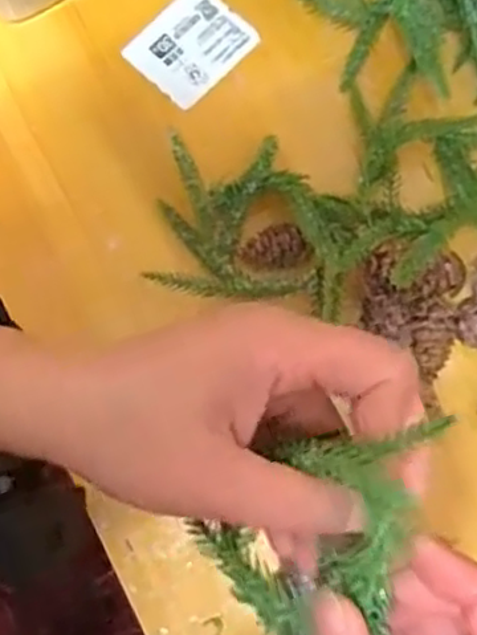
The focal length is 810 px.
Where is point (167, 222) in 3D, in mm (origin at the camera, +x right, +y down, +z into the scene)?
(-36, -48, 404)

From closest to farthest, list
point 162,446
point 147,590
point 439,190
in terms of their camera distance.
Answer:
1. point 162,446
2. point 147,590
3. point 439,190

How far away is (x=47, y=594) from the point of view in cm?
46.3

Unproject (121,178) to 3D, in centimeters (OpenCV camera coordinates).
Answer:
(-6.1, -7.1, 41.2)

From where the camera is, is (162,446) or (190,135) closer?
(162,446)

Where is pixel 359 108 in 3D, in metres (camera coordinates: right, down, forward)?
(0.062, -0.109, 0.424)

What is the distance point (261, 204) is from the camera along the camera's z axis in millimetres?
398

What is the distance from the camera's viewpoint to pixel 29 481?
283 mm

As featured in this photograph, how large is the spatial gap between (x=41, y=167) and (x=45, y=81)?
0.161 feet

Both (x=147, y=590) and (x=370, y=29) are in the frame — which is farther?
(x=370, y=29)

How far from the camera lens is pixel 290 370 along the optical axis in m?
0.23

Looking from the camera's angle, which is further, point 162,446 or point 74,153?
point 74,153

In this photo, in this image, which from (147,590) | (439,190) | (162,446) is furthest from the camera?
(439,190)

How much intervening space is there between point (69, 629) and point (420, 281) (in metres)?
0.27

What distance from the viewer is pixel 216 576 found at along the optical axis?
0.38m

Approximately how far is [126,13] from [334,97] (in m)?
0.12

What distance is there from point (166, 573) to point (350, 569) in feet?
0.53

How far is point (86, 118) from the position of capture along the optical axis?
42.2 centimetres

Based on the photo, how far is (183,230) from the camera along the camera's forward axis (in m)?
0.40

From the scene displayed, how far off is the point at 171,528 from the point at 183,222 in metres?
0.15

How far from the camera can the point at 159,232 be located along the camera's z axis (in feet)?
1.32

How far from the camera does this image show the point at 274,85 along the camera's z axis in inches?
16.98
